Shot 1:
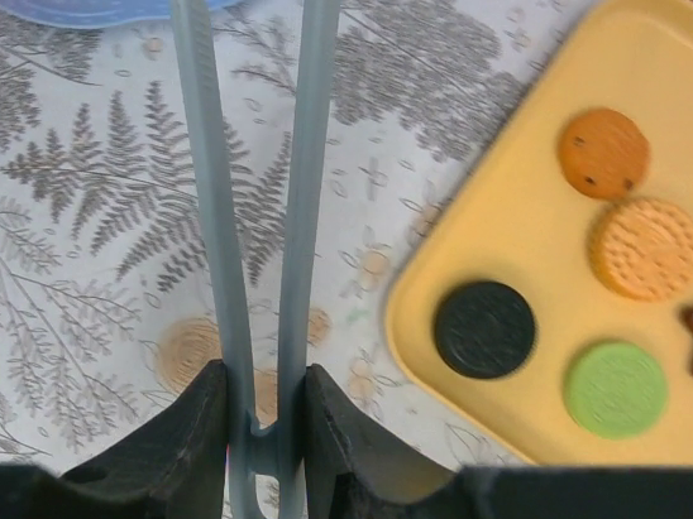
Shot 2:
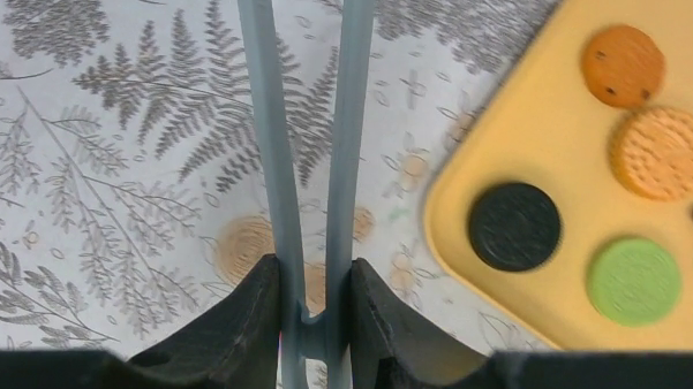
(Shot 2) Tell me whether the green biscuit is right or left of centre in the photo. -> Right
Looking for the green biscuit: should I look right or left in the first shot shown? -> Right
